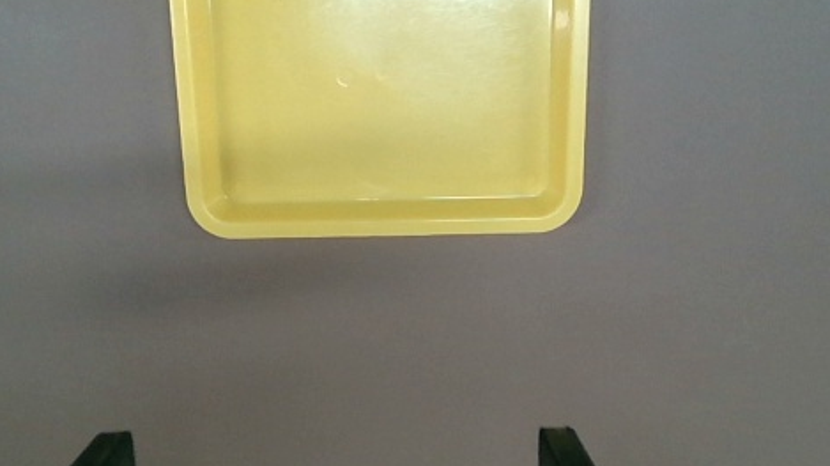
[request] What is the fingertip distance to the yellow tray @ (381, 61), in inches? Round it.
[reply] 17
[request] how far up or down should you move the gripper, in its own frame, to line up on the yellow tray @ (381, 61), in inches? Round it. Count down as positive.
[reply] -5
